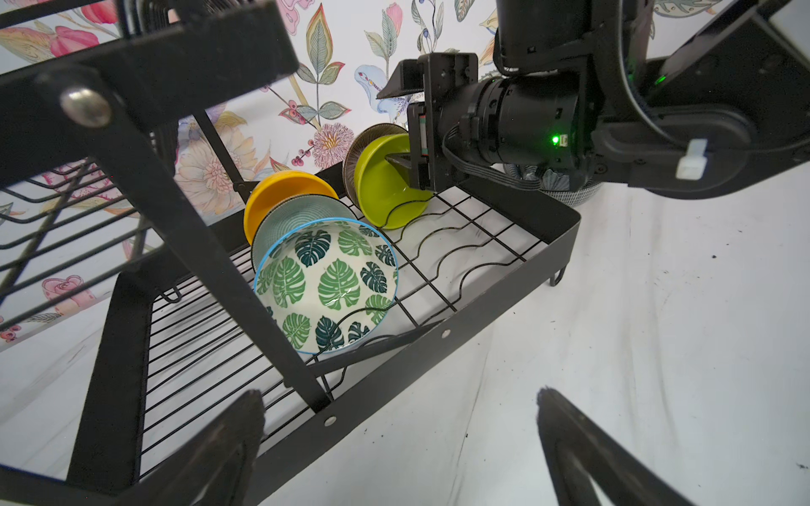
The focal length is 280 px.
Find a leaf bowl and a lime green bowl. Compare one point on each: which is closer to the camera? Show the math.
Leaf bowl: at (328, 285), depth ≈ 29.1 cm
Lime green bowl: at (381, 184), depth ≈ 36.9 cm
Comparison: 29.1 < 36.9
Answer: leaf bowl
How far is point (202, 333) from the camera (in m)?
0.319
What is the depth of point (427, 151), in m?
0.243
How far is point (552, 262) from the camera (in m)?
0.253
